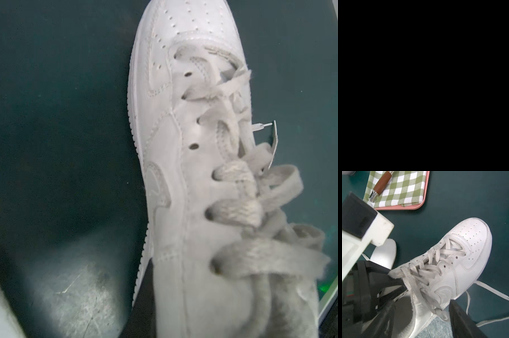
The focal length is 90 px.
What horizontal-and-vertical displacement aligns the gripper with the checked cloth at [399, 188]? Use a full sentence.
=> To point right at the checked cloth at [399, 188], I need to shift 69 mm to the left and 130 mm up.
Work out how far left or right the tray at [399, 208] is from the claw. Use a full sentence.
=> Centering the tool tip on the tray at [399, 208] calls for a sideways translation of 62 mm to the left.
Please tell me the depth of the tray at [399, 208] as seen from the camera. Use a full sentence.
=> The z-distance from the camera to the tray at [399, 208] is 296 mm.
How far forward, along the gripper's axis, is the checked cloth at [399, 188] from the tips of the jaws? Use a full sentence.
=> In the pointing direction, the distance still to close between the jaws and the checked cloth at [399, 188] is 319 mm.
